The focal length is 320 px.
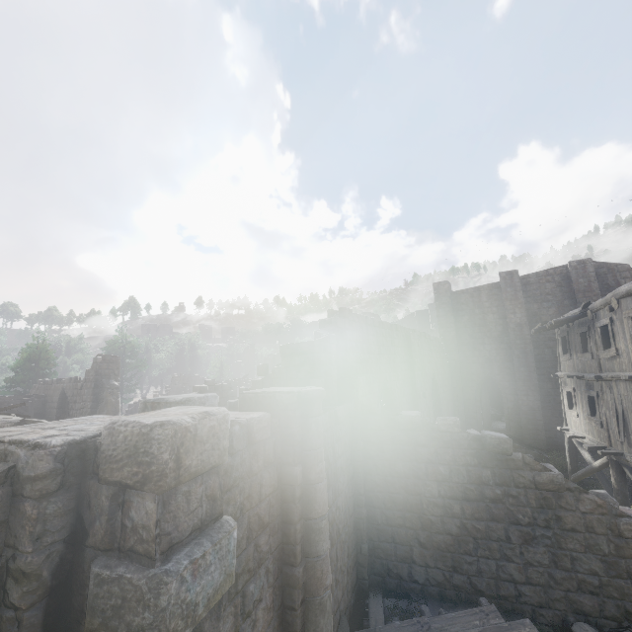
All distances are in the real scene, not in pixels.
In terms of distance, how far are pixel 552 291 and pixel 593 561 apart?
19589 millimetres

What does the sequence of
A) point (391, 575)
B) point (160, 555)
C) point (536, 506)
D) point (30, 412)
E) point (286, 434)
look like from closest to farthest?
point (160, 555) < point (286, 434) < point (536, 506) < point (391, 575) < point (30, 412)

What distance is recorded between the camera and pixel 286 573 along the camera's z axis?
18.3ft

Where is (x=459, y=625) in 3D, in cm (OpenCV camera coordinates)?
(320, 689, 703)

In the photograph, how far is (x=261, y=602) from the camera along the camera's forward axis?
16.2ft

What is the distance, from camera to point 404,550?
377 inches

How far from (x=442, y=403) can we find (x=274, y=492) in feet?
63.5

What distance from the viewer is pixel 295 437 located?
6047 mm

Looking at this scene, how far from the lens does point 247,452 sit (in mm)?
5004

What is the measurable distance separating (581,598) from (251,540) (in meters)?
9.13

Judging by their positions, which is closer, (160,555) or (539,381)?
(160,555)

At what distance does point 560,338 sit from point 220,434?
64.0ft

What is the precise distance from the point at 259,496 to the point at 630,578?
971 cm

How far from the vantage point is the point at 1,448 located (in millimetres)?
2393

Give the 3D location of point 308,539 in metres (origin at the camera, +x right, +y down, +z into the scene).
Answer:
(-0.14, 4.17, 5.89)

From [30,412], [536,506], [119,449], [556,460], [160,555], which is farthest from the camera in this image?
[30,412]

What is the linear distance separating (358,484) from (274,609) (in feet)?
17.5

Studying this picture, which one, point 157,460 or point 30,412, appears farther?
point 30,412

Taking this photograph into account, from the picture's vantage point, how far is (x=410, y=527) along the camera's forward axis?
9625mm

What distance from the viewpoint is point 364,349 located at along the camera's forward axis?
13.1 metres

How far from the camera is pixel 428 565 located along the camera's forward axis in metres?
9.29

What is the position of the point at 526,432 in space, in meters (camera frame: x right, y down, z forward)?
(14.88, 8.19, 22.30)

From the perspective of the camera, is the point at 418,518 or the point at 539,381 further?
the point at 539,381
